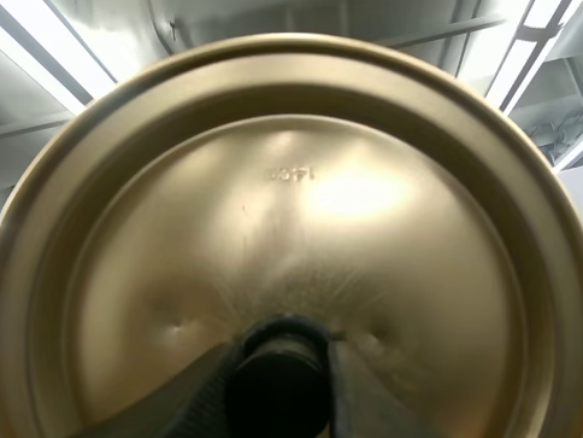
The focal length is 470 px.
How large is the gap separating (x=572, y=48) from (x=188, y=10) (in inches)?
86.21

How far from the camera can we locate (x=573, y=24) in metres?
2.470

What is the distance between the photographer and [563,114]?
421.3cm

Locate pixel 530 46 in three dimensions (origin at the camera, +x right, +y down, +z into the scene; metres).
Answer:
(1.156, -0.836, 2.196)

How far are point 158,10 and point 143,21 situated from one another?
0.079m

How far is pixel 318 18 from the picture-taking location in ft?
6.688

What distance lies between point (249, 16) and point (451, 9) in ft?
2.989

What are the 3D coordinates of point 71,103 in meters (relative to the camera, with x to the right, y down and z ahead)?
(-0.839, -0.442, 1.908)

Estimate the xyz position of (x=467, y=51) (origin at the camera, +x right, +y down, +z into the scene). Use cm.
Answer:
(91.9, -87.1, 239.6)

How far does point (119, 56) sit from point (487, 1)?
1654mm

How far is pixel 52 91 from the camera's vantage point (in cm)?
183.4

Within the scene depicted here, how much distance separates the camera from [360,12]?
204.6cm

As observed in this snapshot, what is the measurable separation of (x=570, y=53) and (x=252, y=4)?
1.962 m

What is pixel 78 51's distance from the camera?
5.752ft

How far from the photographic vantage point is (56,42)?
1.684 meters

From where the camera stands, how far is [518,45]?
2.253 meters

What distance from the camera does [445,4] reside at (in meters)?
2.085
